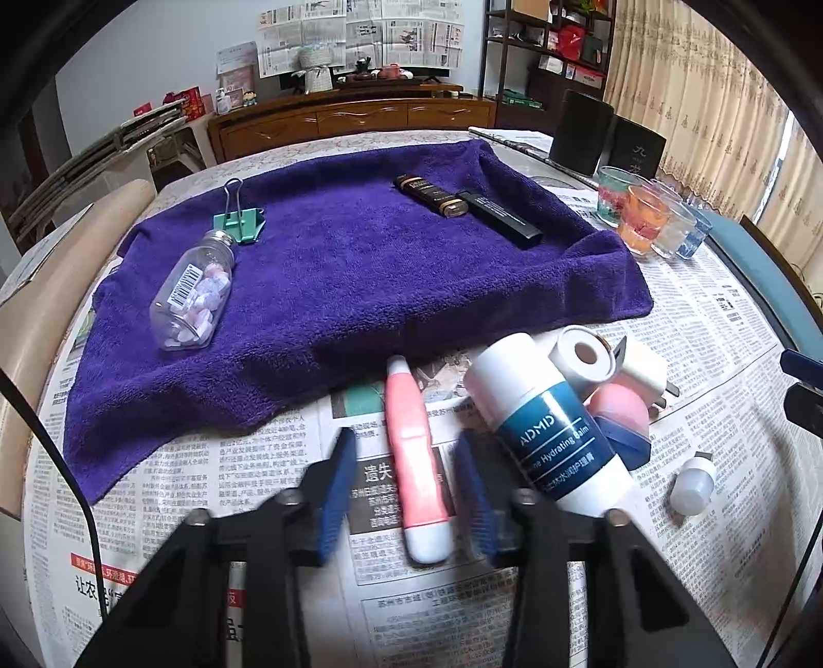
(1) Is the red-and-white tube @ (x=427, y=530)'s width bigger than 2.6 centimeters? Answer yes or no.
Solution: No.
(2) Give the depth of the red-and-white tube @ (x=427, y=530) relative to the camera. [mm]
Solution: Around 98 millimeters.
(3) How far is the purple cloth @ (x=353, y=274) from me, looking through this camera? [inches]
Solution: Around 7.2 inches.
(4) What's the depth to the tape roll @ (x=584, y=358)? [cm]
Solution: Around 12.2 centimeters.
